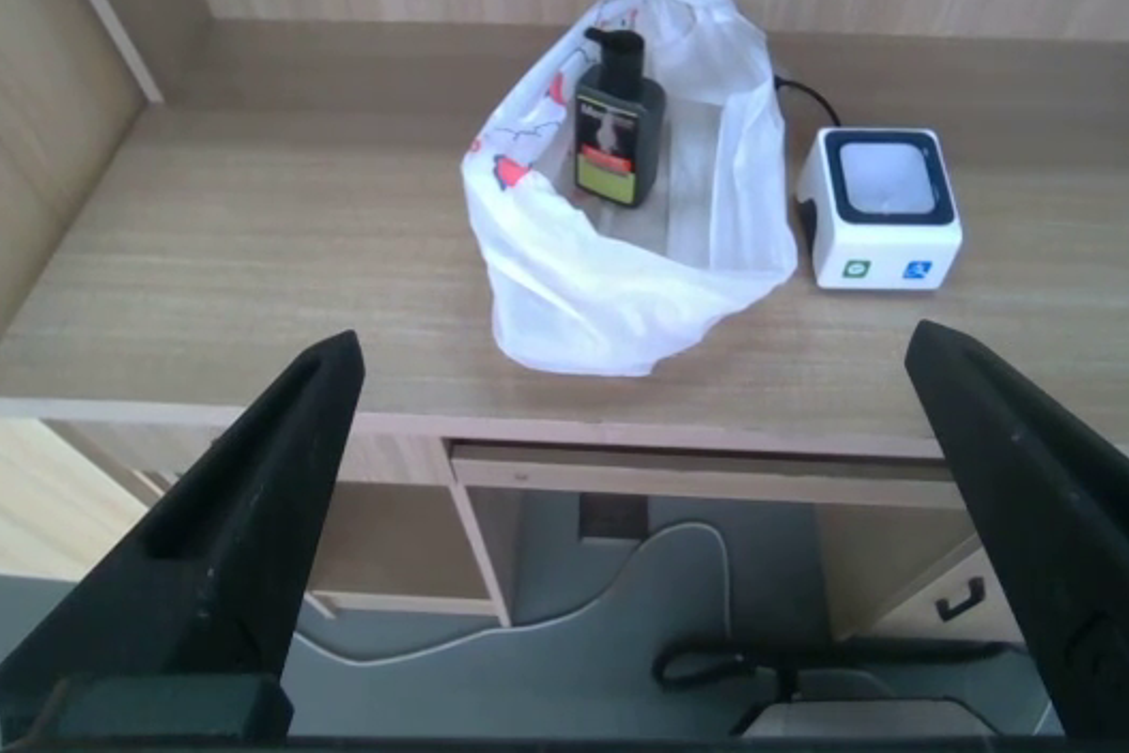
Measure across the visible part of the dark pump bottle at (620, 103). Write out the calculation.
Real size ≈ 13.1 cm
Edge pixels: (620, 31), (620, 202)
Size in the image = 202 - 31 = 171 px
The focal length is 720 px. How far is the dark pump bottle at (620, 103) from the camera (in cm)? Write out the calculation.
Distance = focal length * real size / size in the image = 720 * 13.1 / 171 = 55.2 cm
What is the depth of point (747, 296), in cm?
47.0
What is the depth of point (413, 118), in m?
0.664
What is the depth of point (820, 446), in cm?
48.6
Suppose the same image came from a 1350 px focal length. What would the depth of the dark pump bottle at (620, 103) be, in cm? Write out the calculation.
Distance = focal length * real size / size in the image = 1350 * 13.1 / 171 = 103.4 cm
